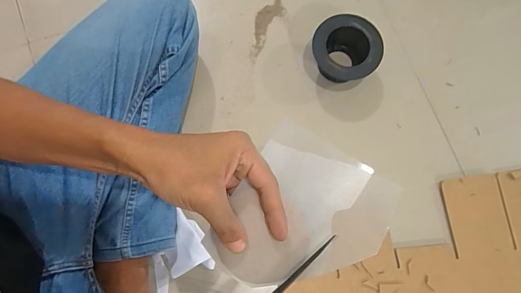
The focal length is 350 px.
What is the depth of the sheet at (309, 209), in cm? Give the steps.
Endpoints: (211, 234), (383, 234)
Physical size ≈ 14.8 cm
Size in the image = 383 - 211 = 172 px
Distance = focal length · physical size / size in the image = 350 · 14.8 / 172 = 30.1 cm
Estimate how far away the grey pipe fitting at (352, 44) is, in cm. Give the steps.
Endpoints: (311, 48), (383, 48)
Physical size ≈ 11.7 cm
Size in the image = 383 - 311 = 72 px
Distance = focal length · physical size / size in the image = 350 · 11.7 / 72 = 56.9 cm
